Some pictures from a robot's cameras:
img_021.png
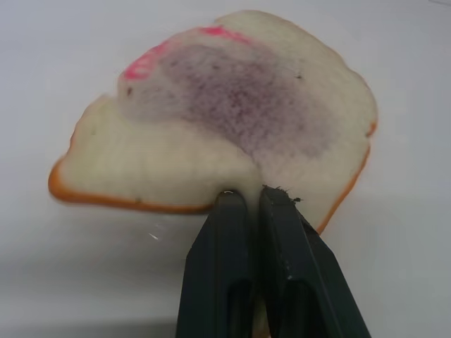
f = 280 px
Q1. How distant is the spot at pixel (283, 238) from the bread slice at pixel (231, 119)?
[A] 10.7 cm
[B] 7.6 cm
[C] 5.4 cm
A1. C

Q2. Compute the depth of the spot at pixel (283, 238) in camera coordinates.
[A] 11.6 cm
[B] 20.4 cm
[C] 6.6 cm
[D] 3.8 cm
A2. C

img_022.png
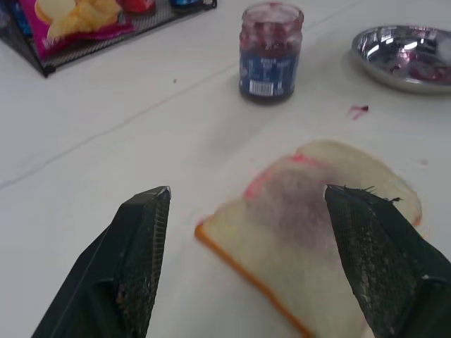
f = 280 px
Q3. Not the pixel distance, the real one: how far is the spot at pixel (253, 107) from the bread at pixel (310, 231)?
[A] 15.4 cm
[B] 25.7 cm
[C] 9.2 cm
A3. A

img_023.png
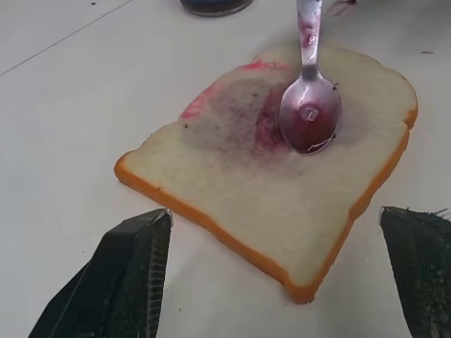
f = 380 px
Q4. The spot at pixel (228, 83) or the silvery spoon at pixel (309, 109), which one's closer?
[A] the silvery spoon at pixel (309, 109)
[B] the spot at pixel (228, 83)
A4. A

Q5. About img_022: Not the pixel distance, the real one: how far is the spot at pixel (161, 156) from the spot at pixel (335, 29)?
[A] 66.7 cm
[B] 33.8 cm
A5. B

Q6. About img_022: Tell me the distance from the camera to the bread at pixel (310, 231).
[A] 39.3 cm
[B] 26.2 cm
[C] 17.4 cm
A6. C

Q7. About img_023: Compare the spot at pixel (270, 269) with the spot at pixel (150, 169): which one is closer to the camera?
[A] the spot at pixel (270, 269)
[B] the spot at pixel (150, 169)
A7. A

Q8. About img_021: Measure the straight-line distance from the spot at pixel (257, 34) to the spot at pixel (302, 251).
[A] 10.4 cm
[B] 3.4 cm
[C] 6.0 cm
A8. A

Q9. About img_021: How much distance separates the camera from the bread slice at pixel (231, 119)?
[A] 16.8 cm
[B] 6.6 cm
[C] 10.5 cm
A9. C

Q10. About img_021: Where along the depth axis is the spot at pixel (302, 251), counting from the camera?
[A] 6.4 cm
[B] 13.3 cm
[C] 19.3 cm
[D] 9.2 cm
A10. A

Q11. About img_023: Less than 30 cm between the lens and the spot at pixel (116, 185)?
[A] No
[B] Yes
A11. B

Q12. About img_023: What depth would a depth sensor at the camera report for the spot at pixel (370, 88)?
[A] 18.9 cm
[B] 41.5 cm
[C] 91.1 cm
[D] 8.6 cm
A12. A

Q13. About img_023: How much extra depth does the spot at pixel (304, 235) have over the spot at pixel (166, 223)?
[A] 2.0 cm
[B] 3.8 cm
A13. B

